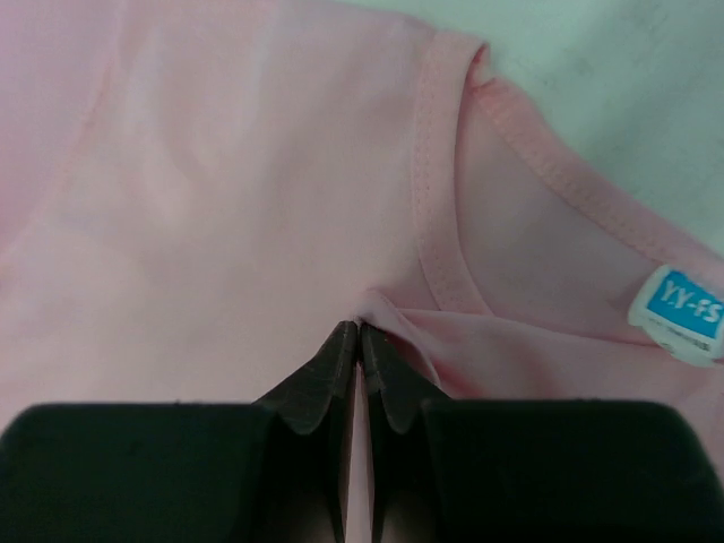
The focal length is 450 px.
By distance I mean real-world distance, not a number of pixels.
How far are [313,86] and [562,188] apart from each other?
0.307ft

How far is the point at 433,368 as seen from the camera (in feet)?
0.487

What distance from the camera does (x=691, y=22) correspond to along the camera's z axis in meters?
0.135

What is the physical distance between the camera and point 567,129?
0.143 meters

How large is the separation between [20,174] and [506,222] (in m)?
0.204

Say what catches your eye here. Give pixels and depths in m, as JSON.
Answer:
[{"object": "collar", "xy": [436, 171], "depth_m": 0.151}, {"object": "blue label", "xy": [678, 311], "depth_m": 0.133}]

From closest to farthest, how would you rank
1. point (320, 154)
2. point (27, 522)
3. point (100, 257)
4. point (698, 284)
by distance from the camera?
point (27, 522) → point (698, 284) → point (320, 154) → point (100, 257)

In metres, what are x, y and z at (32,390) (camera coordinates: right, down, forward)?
(-0.144, 0.053, 0.194)

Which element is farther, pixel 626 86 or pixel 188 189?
pixel 188 189

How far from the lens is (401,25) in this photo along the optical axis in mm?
155

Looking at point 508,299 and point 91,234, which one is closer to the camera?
point 508,299

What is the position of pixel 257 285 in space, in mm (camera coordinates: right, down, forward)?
(-39, 6, 168)

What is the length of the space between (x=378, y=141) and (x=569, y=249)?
73 mm

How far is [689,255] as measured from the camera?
134 mm

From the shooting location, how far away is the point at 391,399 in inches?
3.22

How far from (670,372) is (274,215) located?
0.464 feet

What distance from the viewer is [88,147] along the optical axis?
18.5cm

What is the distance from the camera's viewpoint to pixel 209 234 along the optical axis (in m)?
0.173
